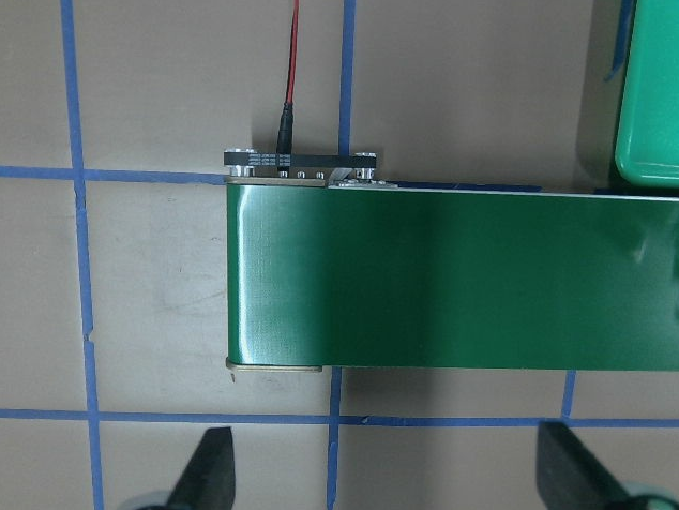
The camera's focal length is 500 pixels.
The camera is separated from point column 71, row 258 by 469 millimetres.
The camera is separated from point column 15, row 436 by 503 millimetres.
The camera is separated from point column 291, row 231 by 398 millimetres.
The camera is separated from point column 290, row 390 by 503 millimetres.
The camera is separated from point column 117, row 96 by 441 millimetres.
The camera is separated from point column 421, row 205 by 399 millimetres.
